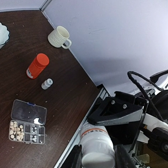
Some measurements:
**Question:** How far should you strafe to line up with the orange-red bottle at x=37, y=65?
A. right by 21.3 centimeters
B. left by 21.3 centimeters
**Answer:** B

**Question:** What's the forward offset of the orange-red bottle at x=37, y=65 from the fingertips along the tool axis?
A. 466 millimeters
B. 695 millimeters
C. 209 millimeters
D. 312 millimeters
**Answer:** D

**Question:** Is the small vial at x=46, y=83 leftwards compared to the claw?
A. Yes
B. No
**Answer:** A

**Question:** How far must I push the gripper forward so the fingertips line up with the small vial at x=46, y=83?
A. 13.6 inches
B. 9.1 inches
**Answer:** A

